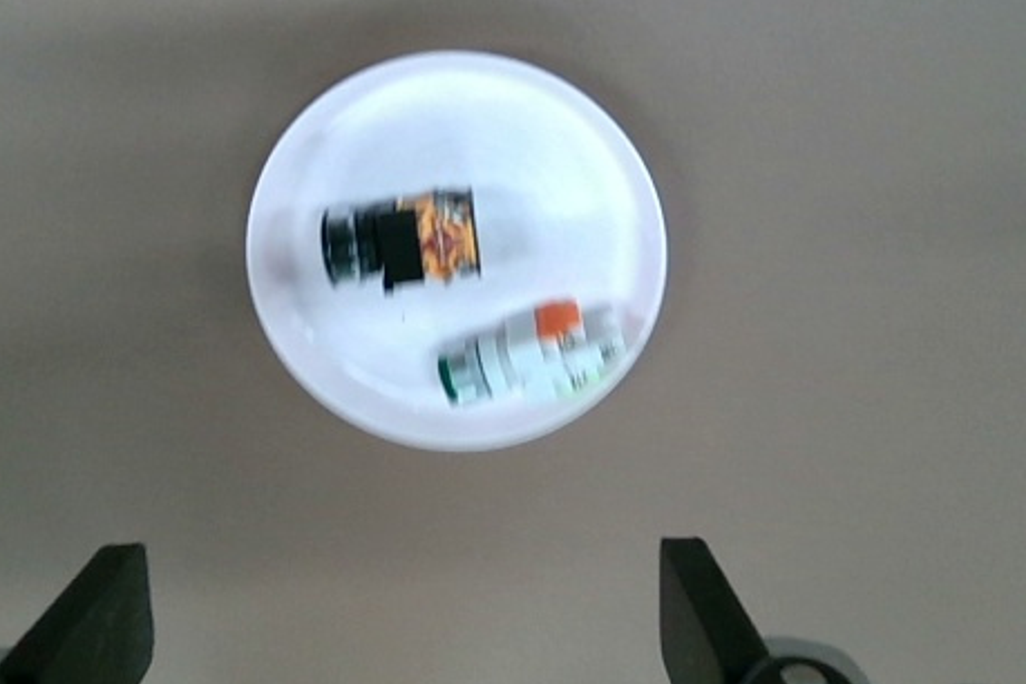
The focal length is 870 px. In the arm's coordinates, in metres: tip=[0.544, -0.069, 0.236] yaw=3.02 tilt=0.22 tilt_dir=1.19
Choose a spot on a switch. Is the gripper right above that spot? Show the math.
Switch: pixel (396, 240)
Going straight down, the gripper lands at: (458, 217)
Offset right in the image: about -0.026 m
Offset up in the image: about -0.008 m
Image right, in the arm's axes = (cos(yaw), sin(yaw)) = (cos(3.02), sin(3.02)) = (-0.993, 0.121)
Image up, in the arm's axes = (-sin(yaw), cos(yaw)) = (-0.121, -0.993)
Move = offset right * image right + offset up * image up = -0.026 * (-0.993, 0.121) + (-0.008) * (-0.121, -0.993) = (0.027, 0.005) m
Target = tip + move = (0.544, -0.069) + (0.027, 0.005) = (0.571, -0.064) m
Length of the move = sqrt(0.027^2 + 0.005^2) = 0.027 m
Lined up (within 0.02 m)? 0.027 >= 0.02, so no
